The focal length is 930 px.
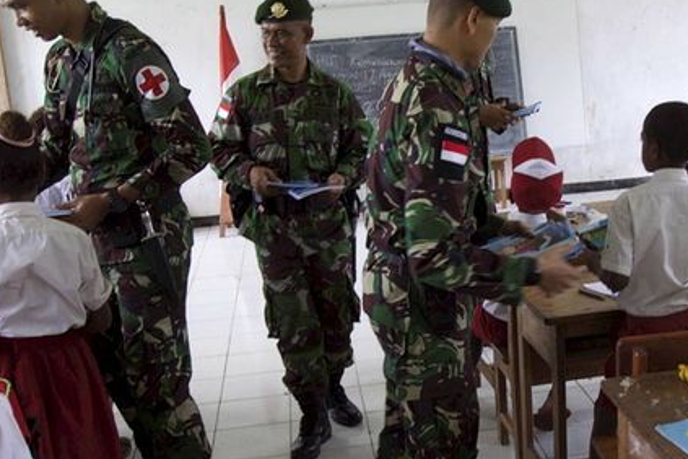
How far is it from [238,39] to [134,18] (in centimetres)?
82

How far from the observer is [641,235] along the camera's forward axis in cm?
244

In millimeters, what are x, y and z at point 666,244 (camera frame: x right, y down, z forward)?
(875, 41, 2432)

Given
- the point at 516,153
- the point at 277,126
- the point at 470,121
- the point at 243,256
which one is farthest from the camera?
the point at 243,256

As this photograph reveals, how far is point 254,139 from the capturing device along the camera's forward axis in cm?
351

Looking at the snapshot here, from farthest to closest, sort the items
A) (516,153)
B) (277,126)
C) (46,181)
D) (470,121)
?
(516,153) > (277,126) > (46,181) > (470,121)

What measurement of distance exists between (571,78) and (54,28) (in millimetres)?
5999

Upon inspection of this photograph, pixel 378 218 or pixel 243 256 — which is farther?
pixel 243 256

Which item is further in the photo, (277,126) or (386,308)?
(277,126)

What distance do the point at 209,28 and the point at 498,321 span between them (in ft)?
17.5

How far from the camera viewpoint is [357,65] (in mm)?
7788

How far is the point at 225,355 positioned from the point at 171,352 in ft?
6.68

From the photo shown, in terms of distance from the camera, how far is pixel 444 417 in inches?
91.4

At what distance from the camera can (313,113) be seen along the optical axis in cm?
348

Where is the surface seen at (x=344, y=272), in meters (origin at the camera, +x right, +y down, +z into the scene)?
(0.01, 0.16, 3.44)

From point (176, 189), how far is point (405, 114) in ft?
3.16

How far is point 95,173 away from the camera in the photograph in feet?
8.93

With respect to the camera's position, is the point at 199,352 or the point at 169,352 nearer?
the point at 169,352

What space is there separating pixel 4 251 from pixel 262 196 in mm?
1228

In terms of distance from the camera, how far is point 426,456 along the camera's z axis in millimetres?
2362

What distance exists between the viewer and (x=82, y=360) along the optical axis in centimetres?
243

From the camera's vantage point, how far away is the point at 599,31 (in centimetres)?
790

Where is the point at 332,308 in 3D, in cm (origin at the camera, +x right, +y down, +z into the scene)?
(-3, 29, 346)
